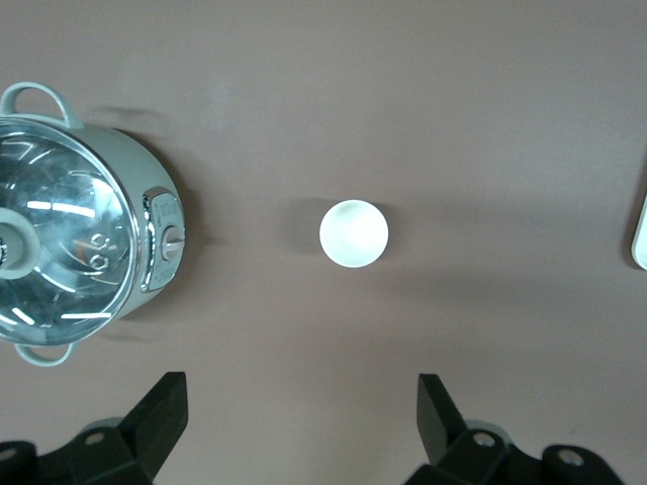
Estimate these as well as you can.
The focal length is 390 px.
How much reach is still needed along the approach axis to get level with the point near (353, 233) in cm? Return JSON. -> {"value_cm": 30.4}
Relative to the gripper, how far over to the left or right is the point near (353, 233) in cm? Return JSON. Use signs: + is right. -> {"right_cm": 4.1}
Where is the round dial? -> The dial is on the side panel of the pale cooking pot.
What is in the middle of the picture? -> A plain white round object
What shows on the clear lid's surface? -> The clear lid has bright white streaks of reflected light.
